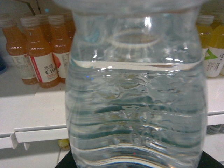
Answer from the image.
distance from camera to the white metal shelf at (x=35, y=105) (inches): 14.5
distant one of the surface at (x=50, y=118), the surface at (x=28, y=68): surface at (x=28, y=68)
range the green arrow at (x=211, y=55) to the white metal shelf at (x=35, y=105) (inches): 21.0
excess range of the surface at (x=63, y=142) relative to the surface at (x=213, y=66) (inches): 4.3
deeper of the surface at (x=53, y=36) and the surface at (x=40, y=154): surface at (x=40, y=154)
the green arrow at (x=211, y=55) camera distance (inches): 16.7
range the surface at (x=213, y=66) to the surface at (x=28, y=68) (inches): 22.7
